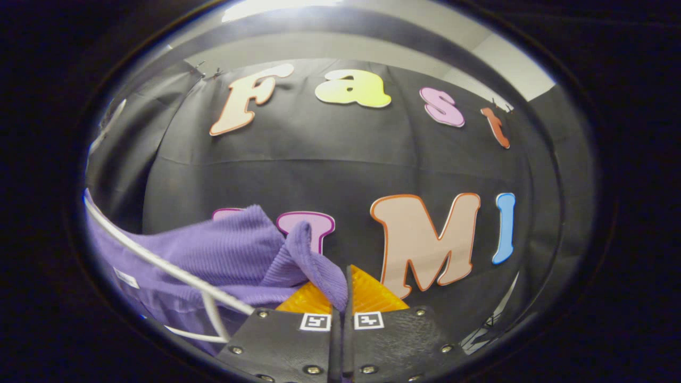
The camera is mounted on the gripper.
[INFO] the point at (x=333, y=247) distance from viewpoint (m): 0.34
[INFO] greater camera distance (the point at (x=437, y=200), the point at (x=271, y=82)): point at (x=271, y=82)
[INFO] the point at (x=210, y=144) camera depth (m): 0.37
[INFO] closest to lens, the point at (x=232, y=121) or the point at (x=439, y=118): point at (x=232, y=121)
